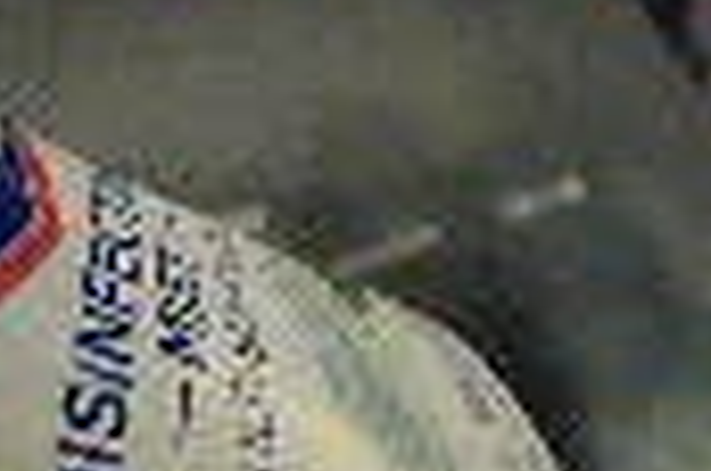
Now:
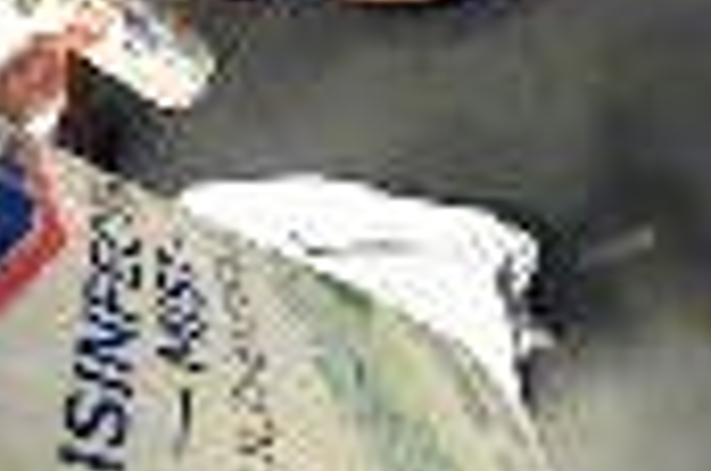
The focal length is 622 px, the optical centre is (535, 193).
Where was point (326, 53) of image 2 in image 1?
out of view
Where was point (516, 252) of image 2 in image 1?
hidden
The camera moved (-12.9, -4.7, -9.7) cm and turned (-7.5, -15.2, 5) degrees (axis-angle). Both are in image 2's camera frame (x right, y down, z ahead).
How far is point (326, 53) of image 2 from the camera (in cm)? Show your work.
Same point in image 1: out of view, so can't triangulate
Depth ≈ 52.1 cm
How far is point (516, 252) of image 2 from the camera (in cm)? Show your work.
Same point in image 1: hidden, so can't triangulate
Depth ≈ 37.8 cm
